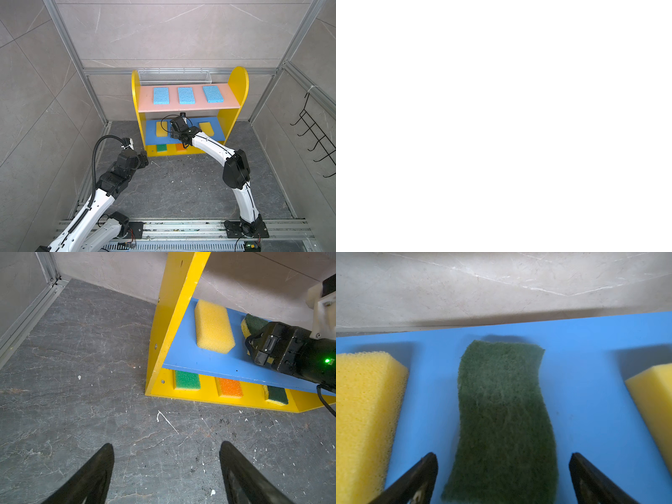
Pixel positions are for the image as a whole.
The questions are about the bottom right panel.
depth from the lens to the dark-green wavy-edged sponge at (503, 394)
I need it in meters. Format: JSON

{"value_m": 0.107}

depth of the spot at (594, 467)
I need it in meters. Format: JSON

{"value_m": 0.076}

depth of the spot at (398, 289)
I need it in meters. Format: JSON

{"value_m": 0.284}

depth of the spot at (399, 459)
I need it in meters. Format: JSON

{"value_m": 0.111}

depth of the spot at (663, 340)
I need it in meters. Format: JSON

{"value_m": 0.154}

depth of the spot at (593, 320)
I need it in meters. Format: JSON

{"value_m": 0.164}

